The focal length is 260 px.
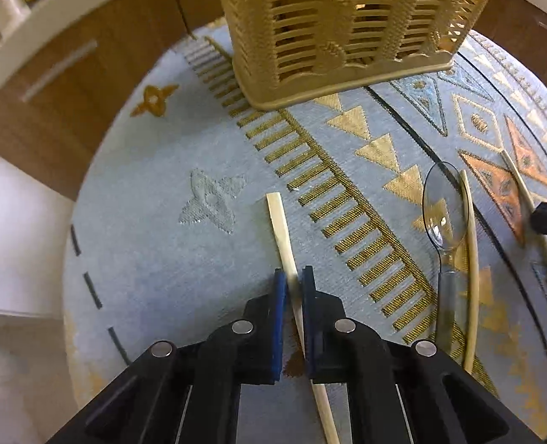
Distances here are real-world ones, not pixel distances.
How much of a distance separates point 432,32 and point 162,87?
206 millimetres

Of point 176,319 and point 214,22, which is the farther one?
point 214,22

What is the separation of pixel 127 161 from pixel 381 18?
0.613 feet

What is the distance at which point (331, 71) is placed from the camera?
0.139m

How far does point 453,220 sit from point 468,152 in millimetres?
56

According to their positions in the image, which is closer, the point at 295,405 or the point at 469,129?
the point at 295,405

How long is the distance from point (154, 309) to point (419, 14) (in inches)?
9.24

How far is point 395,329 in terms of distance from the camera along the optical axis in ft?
0.391

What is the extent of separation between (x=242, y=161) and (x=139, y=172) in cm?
7.2

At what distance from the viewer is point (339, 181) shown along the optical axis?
0.465ft

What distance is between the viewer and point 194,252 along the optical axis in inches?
5.49

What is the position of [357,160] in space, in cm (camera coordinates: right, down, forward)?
(4.9, -3.6, 14.4)

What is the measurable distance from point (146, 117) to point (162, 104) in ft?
0.050

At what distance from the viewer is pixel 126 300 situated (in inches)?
5.35

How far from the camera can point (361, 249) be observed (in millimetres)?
132

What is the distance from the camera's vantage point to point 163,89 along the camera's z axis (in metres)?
0.173

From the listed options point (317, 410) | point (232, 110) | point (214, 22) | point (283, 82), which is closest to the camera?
point (317, 410)

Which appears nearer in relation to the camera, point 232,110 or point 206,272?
point 206,272

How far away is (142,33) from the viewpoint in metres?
0.213

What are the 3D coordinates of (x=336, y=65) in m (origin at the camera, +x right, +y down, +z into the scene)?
(0.037, -0.096, 0.134)

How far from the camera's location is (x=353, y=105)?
0.154 metres

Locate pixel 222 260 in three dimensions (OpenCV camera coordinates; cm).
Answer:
(-2.8, 2.1, 13.7)

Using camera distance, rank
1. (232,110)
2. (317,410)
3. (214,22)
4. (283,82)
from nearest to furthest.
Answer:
1. (317,410)
2. (283,82)
3. (232,110)
4. (214,22)
